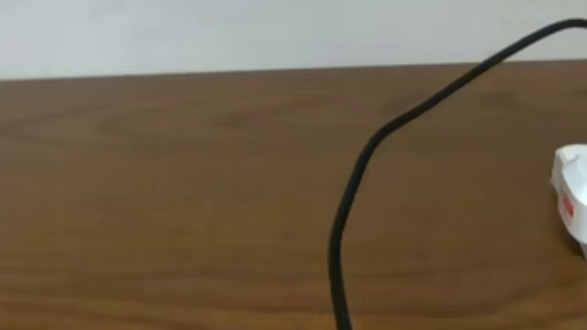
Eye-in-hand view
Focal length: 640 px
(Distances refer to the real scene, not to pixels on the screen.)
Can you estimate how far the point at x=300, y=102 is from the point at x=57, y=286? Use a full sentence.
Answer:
A string stretched from the point at x=57, y=286 to the point at x=300, y=102 would measure 10.2 inches.
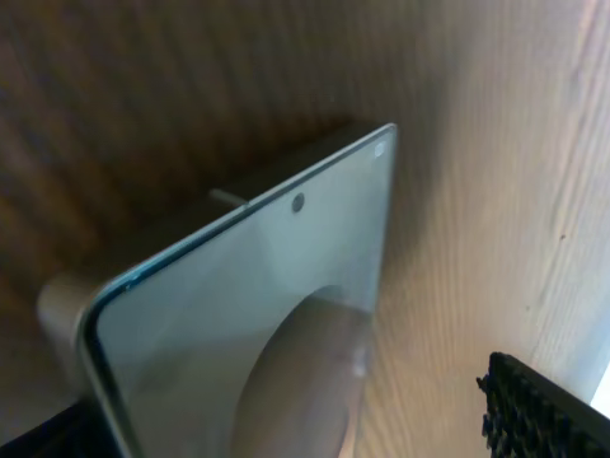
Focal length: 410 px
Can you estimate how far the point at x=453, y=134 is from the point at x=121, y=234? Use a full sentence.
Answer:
A string stretched from the point at x=121, y=234 to the point at x=453, y=134 would measure 3.8 inches.
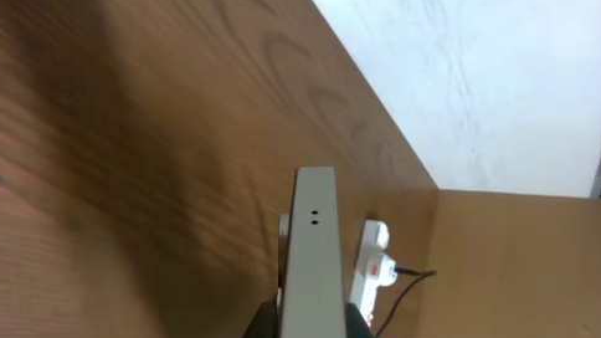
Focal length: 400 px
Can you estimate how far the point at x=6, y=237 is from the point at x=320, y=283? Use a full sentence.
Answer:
A string stretched from the point at x=320, y=283 to the point at x=6, y=237 would measure 10.0 inches.
